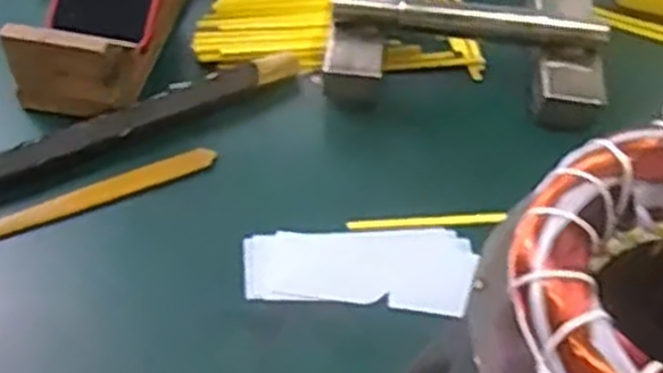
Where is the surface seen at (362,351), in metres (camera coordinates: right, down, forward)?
(0.016, 0.088, 0.463)

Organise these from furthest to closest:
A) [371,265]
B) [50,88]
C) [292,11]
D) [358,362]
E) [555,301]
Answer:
[292,11]
[50,88]
[371,265]
[358,362]
[555,301]

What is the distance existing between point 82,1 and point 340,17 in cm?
18.8

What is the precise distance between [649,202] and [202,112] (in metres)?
0.314

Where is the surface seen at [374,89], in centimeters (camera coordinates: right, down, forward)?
(2.9, -6.8, 60.1)

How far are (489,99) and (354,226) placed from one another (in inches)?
5.85

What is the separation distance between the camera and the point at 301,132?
57.2 centimetres

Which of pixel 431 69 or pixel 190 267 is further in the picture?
pixel 431 69

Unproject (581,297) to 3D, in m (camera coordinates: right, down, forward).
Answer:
(0.076, 0.034, 0.278)

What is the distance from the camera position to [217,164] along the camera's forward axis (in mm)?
551

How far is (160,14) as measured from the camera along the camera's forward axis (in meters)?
0.620

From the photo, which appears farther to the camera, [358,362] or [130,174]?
[130,174]

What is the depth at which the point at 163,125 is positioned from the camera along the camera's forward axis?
0.561 metres

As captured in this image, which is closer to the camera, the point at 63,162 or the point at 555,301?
the point at 555,301

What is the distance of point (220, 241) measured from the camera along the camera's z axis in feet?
1.668

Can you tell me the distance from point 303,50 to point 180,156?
128mm

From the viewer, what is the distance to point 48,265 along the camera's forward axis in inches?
19.28

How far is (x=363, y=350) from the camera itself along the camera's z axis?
463mm

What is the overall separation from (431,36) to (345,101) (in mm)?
84

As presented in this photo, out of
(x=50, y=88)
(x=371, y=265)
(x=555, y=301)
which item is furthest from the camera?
(x=50, y=88)

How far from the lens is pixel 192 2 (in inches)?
26.57

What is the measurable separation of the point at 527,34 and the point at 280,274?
0.776ft

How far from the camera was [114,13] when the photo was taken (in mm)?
610
